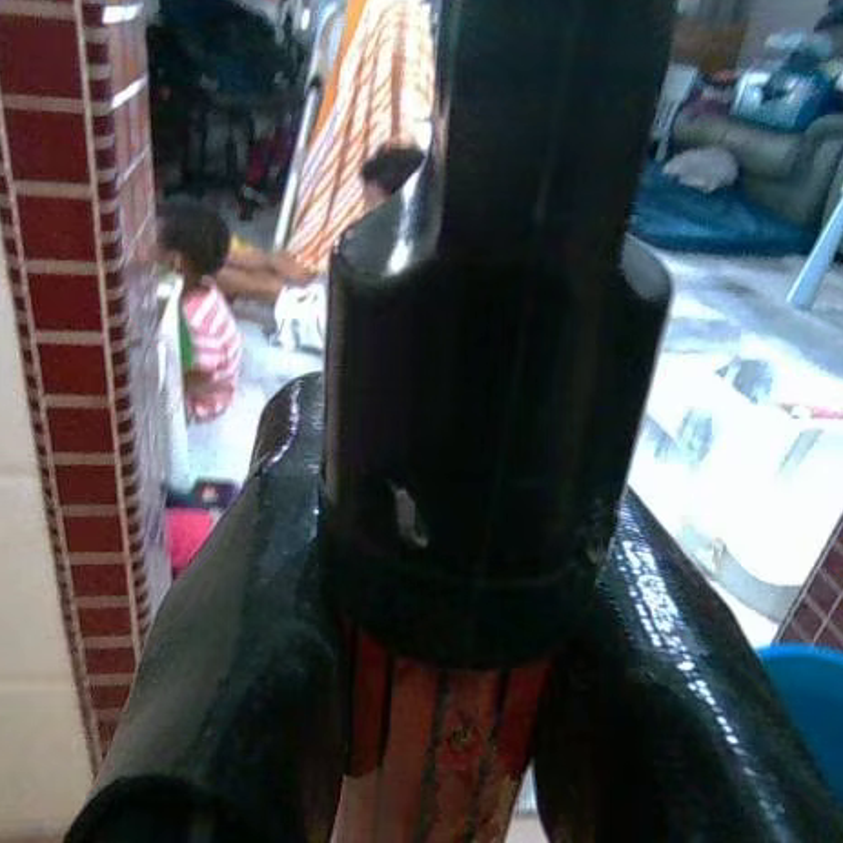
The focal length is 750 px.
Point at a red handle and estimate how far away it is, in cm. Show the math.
Pixel: (439, 743)
Opposite edges: (356, 739), (529, 761)
Size in pixels = √((529 − 356)² + (761 − 739)²) = 174 px
Actual size ≈ 1.6 cm
Depth = focal length × actual size ÷ size in pixels = 750 × 1.6 ÷ 174 = 6.9 cm
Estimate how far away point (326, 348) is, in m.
0.058
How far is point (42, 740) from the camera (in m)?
0.728
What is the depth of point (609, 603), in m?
0.061
